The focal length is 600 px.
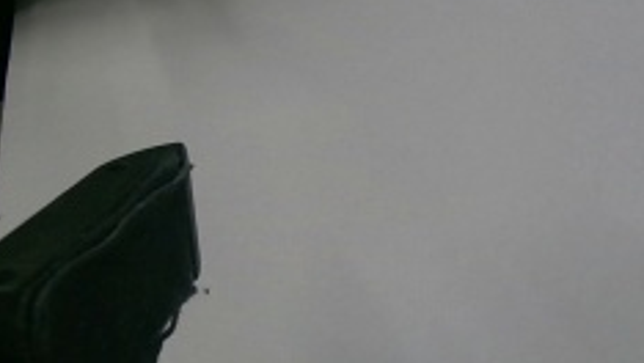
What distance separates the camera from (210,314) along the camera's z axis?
178 millimetres

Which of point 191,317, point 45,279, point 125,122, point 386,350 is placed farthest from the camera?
point 125,122

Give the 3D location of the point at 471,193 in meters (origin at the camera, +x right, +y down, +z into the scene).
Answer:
(0.048, 0.004, 0.188)

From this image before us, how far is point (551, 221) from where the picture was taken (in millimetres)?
173

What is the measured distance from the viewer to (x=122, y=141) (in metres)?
0.25

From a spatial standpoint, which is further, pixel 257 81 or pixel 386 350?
pixel 257 81

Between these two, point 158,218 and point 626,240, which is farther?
point 626,240

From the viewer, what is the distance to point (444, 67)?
0.796 feet

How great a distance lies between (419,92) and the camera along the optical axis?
23.3 cm

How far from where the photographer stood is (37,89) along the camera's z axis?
0.976 ft

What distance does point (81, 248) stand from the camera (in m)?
0.07

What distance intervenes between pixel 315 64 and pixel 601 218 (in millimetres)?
141

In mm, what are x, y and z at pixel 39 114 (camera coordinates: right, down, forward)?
(-120, -30, 280)

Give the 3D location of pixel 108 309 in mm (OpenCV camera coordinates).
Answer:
(-24, 14, 74)

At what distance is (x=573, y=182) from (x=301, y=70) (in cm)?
12.8

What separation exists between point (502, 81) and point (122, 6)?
8.93 inches

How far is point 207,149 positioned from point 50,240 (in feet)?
0.53

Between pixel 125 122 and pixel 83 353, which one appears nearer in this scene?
pixel 83 353

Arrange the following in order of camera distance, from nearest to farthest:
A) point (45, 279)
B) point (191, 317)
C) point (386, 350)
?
point (45, 279) → point (386, 350) → point (191, 317)

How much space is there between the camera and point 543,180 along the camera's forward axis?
0.18 metres

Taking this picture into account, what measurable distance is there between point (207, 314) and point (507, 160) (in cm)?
10.4

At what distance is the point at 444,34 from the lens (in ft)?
0.86

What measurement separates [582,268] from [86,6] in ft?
1.02
